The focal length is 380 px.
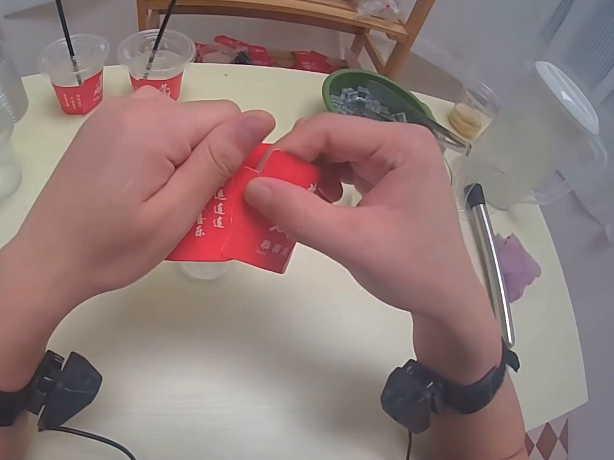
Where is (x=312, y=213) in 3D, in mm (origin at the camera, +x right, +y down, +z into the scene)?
(3, -7, 165)

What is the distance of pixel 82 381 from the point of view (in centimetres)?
18.9

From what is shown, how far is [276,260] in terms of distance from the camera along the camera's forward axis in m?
0.20

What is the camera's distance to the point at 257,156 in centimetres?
17.9

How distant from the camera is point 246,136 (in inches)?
6.19

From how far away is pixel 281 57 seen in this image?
1101 mm

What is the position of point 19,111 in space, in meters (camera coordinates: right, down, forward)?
(-0.397, -0.196, 0.407)

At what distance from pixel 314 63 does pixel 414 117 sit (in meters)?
0.68

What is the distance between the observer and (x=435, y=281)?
17.5 cm

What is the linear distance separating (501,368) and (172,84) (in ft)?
1.54

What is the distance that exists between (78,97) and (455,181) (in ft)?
1.77

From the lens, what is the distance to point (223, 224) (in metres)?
0.18

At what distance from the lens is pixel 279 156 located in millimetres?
174

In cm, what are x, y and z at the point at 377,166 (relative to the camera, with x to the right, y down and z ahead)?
(3.4, -3.1, 17.6)

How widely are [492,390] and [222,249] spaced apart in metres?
0.21

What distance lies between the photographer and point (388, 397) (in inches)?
9.04
